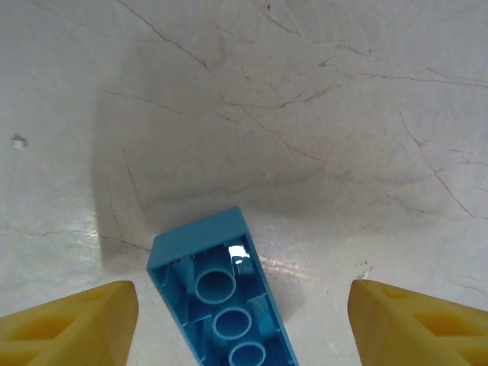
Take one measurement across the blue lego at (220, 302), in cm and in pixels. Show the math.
True size ≈ 3.1 cm
Edge pixels: (175, 320), (267, 285)
Size in the image = √((267 − 175)² + (320 − 285)²) = 98 px
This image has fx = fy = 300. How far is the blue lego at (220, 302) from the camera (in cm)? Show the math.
Distance from the camera = focal length × true size ÷ size in the image = 300 × 3.1 ÷ 98 = 9.5 cm
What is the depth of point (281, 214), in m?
0.113
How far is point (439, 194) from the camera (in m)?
0.121
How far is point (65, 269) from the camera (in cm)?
10.7
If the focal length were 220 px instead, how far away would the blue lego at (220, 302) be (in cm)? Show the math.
Distance from the camera = focal length × true size ÷ size in the image = 220 × 3.1 ÷ 98 = 7.0 cm
